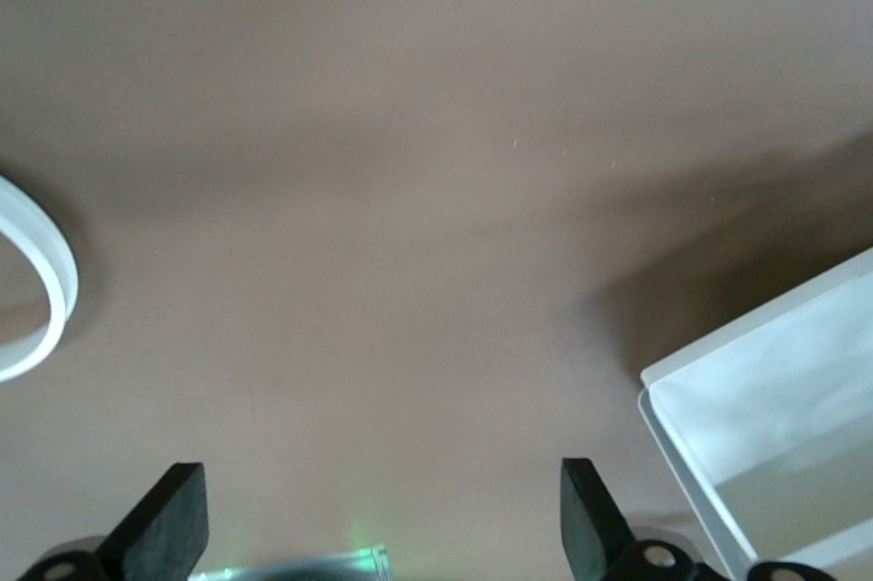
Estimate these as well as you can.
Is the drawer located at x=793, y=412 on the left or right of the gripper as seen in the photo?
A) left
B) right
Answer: B
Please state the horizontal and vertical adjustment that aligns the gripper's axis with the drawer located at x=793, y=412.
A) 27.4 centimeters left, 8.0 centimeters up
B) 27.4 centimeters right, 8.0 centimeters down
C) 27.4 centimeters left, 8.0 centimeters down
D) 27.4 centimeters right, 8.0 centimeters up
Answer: B
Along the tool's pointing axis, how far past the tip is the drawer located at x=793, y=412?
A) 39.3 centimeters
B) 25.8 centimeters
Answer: B
